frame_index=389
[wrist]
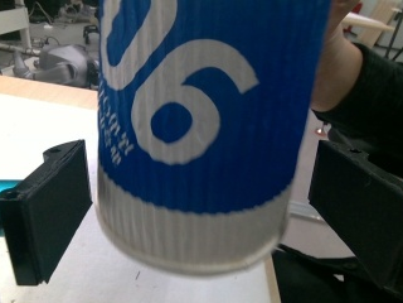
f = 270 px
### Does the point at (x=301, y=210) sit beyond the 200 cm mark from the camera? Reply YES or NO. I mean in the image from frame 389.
NO.

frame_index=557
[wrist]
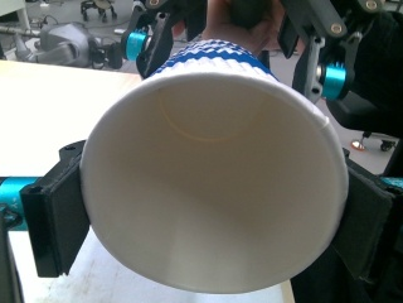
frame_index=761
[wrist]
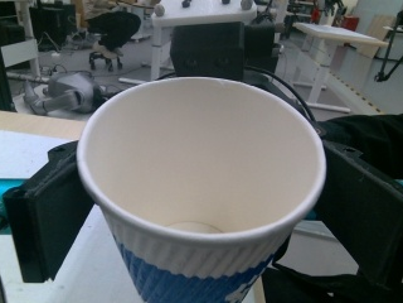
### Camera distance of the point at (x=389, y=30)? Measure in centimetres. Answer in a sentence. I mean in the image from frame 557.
Its depth is about 26.0 cm.

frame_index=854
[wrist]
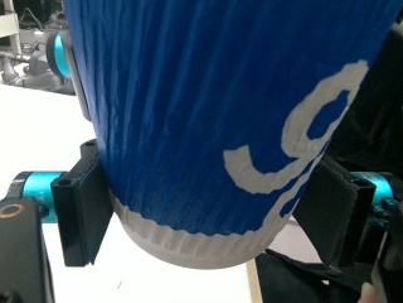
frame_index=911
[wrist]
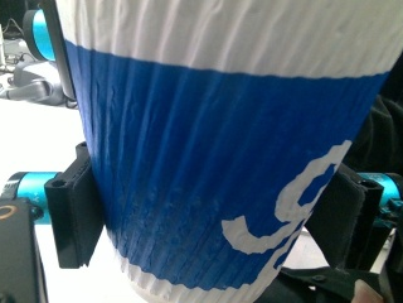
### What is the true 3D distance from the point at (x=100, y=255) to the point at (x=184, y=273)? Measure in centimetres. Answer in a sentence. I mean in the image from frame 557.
The distance is about 18.0 cm.

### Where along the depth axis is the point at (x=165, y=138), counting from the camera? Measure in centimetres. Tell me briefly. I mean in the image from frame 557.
Approximately 10.1 cm.

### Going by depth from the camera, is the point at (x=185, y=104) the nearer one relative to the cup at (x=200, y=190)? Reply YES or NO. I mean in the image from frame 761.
YES.

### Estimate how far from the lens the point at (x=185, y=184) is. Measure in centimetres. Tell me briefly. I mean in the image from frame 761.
12.1 cm.

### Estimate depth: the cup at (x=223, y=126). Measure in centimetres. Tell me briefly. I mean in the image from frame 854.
Approximately 6.1 cm.

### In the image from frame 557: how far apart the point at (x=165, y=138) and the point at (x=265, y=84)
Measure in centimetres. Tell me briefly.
About 4.6 cm, straight-line.

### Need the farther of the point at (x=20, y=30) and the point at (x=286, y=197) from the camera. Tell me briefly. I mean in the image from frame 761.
Probably the point at (x=20, y=30).

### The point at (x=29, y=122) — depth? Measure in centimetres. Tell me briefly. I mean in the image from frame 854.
About 39.9 cm.

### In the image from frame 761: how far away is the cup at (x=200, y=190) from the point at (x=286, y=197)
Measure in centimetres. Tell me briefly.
approx 4.3 cm

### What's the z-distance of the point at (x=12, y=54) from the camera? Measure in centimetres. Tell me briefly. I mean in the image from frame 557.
About 178.9 cm from the camera.

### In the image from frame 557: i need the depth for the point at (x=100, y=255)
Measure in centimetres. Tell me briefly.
Roughly 23.9 cm from the viewpoint.

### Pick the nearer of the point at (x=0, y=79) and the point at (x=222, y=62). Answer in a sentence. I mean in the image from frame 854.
Pretty sure it's the point at (x=222, y=62).

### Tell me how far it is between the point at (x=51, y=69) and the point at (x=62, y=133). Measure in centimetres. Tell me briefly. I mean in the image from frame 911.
169.1 cm

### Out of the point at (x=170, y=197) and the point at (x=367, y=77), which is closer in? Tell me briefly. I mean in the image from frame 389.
The point at (x=170, y=197), it seems.

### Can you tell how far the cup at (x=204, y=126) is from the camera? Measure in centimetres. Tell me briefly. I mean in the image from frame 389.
Maybe 7.0 cm.

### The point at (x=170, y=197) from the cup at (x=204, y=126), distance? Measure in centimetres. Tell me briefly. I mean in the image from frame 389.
Somewhere around 2.3 cm.

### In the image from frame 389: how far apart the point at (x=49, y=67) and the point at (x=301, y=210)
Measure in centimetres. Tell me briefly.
Roughly 180.7 cm in a straight line.

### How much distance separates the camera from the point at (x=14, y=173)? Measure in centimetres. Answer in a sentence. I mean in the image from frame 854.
Its depth is about 30.2 cm.

